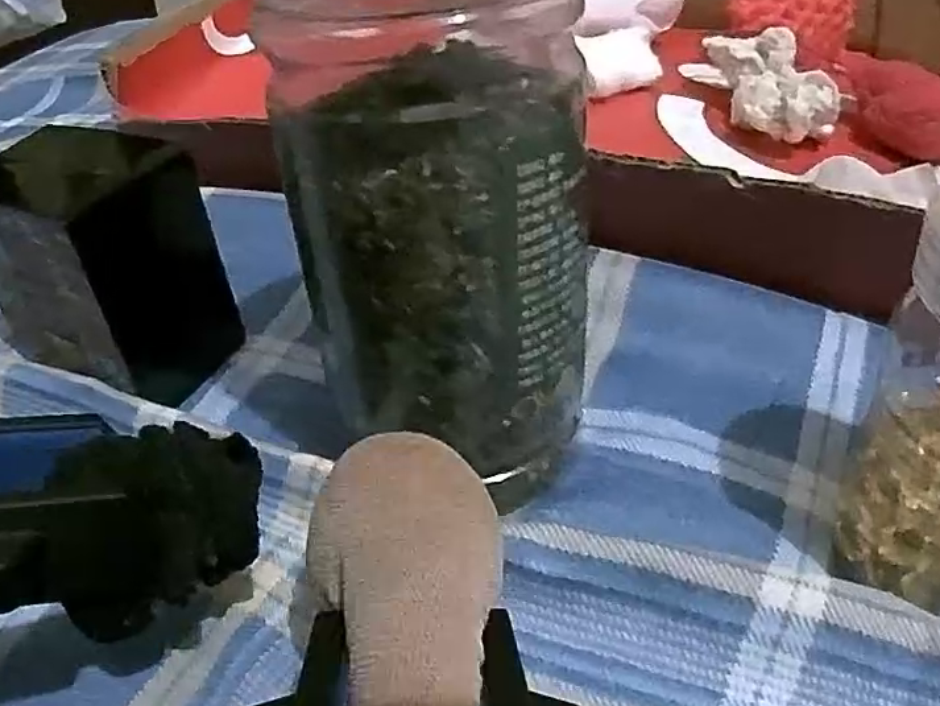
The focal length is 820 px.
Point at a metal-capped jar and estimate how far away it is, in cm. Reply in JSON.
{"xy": [414, 0], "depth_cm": 10.3}
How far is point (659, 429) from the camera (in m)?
0.187
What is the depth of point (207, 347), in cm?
22.1
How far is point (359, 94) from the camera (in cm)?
11.7
